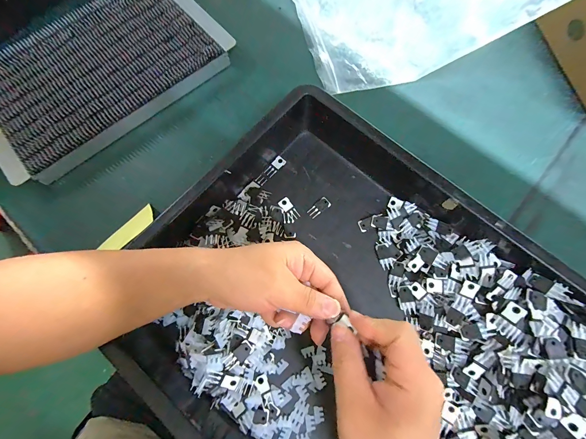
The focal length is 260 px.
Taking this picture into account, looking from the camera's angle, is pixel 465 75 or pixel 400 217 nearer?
pixel 400 217

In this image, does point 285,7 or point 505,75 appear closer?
point 505,75

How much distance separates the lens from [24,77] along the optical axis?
0.389m

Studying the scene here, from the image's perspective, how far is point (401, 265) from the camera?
33.2 cm

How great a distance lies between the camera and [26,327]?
0.624ft

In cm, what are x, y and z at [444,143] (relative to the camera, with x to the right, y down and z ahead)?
(23.4, -11.7, 40.1)

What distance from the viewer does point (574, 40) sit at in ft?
1.338

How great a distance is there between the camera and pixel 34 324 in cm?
19.2

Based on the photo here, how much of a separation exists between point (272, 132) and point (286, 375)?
316mm

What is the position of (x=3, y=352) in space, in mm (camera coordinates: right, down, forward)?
(-214, 98, 192)

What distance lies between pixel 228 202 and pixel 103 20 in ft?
1.291

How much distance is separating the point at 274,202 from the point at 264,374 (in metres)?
0.212

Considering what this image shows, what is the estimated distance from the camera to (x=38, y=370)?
1.280 ft

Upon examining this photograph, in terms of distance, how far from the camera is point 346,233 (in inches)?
13.85

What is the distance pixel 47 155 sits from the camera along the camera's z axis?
13.88 inches

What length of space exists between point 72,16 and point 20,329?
0.496 metres

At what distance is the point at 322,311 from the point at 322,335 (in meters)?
0.028

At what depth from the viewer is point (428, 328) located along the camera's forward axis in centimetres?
30.2

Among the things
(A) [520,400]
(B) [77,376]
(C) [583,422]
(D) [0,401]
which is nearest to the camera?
(C) [583,422]

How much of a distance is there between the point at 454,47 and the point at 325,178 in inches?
12.43

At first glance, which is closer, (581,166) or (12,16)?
(581,166)

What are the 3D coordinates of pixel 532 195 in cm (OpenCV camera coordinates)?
(34.3, -3.5, 37.2)

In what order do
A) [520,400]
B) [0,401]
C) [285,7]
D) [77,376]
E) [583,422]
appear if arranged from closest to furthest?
[583,422] < [520,400] < [0,401] < [77,376] < [285,7]
